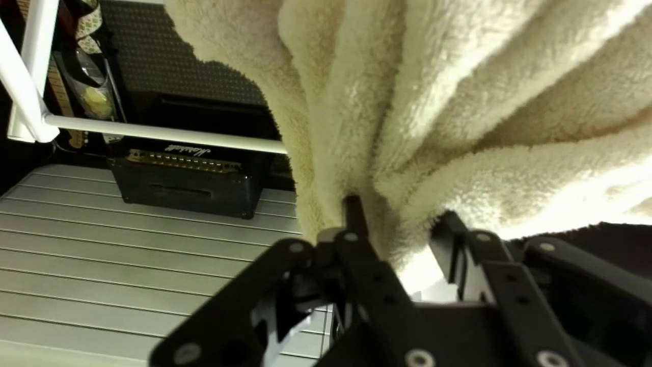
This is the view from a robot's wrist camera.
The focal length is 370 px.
The small black amplifier seen at (183, 183) has a depth from the camera of 122.8 cm.
From where the picture was taken, the spot at (79, 34) is about 119.4 cm away.
From the viewpoint of this photo, the towel seen at (367, 102) is 13.5 cm away.
The ribbed radiator seen at (102, 245) has a depth from the camera of 130.6 cm.
